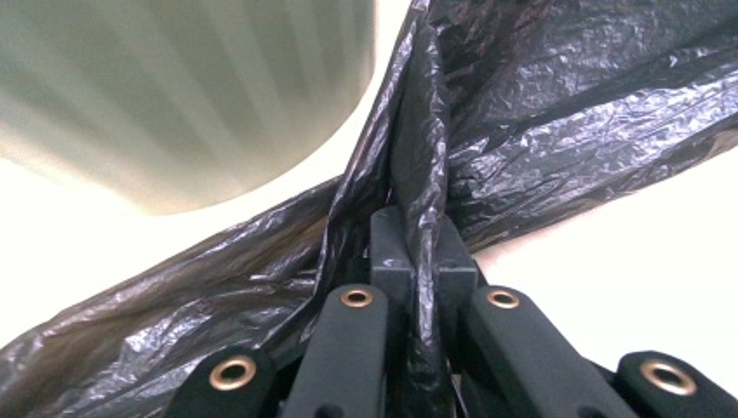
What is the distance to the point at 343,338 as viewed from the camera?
0.060 m

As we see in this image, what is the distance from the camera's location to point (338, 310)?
0.219 feet

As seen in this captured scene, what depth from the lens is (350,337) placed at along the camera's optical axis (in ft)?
0.199

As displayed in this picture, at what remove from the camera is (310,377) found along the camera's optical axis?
0.174 ft

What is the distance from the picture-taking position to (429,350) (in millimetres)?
75

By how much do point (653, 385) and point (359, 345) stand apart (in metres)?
0.042

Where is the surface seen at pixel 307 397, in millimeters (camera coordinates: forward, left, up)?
(50, 8, -25)

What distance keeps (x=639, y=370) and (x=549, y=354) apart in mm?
13

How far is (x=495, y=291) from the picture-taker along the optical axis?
0.234 feet

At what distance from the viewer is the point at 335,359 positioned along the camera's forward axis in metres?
0.056

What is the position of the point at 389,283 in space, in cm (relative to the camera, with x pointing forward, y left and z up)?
(7.8, -0.4, -1.5)

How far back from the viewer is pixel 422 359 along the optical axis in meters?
0.075

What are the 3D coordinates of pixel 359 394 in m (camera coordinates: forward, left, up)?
(0.050, 0.001, -0.025)

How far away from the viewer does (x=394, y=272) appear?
78mm
